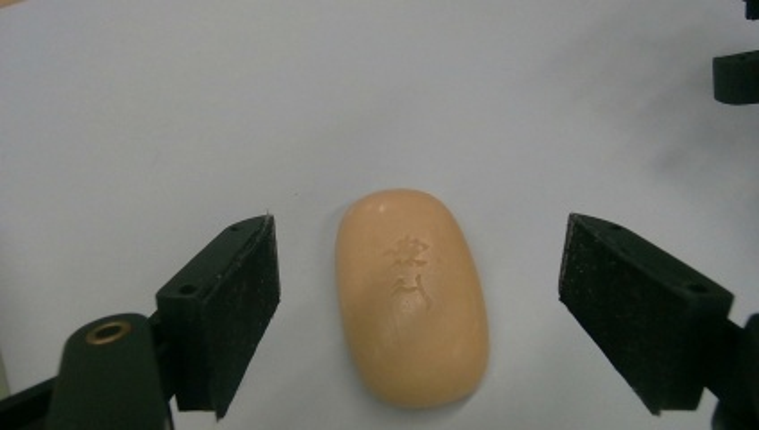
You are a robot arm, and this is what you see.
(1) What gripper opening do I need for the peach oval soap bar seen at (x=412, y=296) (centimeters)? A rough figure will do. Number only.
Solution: 6
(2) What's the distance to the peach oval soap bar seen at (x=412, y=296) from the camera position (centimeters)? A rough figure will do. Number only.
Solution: 14
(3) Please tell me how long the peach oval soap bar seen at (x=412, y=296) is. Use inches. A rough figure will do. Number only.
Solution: 3
